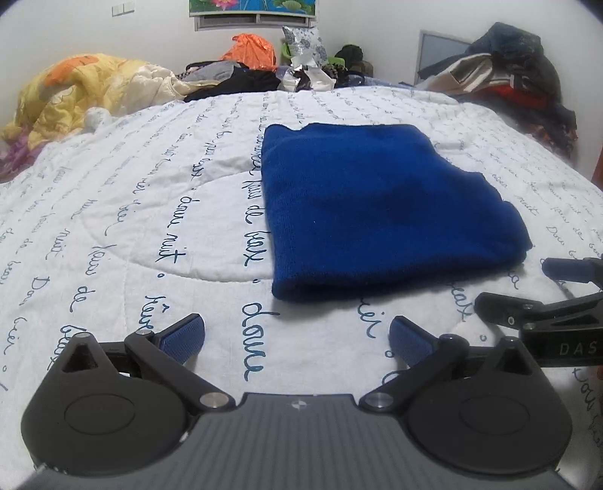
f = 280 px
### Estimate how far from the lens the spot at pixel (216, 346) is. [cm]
13.8 cm

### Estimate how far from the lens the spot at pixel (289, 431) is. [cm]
5.0 cm

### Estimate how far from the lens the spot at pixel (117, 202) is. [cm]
24.7 cm

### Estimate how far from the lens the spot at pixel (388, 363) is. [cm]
13.2 cm

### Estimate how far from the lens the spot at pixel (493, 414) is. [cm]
4.5 cm

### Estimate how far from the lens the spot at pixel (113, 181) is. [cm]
28.3 cm

